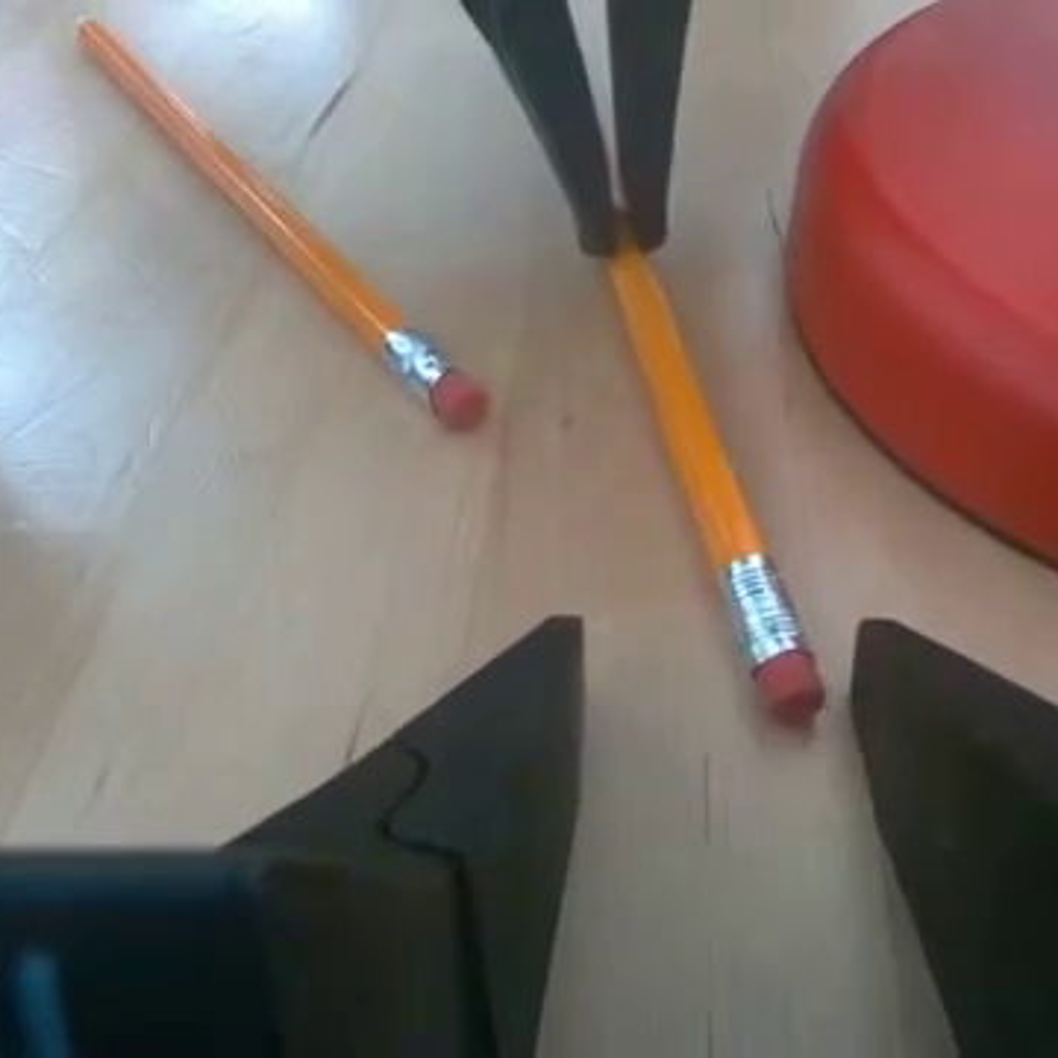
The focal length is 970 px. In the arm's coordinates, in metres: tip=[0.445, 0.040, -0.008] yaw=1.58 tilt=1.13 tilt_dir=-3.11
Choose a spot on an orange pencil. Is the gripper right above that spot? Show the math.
Orange pencil: pixel (792, 689)
Where the gripper would land: (731, 705)
Error right in the picture ≈ 0.007 m
Error up in the picture ≈ -0.001 m
Picture right, in the arm's axes = (cos(yaw), sin(yaw)) = (cos(1.58), sin(1.58)) = (-0.009, 1.000)
Picture up, in the arm's axes = (-sin(yaw), cos(yaw)) = (-1.000, -0.009)
Move = error right × picture right + error up × picture up = 0.007 × (-0.009, 1.000) + (-0.001) × (-1.000, -0.009) = (0.001, 0.007) m
Target = tip + move = (0.445, 0.040) + (0.001, 0.007) = (0.446, 0.047) m
Length of the move = √(0.001² + 0.007²) = 0.007 m
Lined up (within 0.02 m)? 0.007 < 0.02, so yes
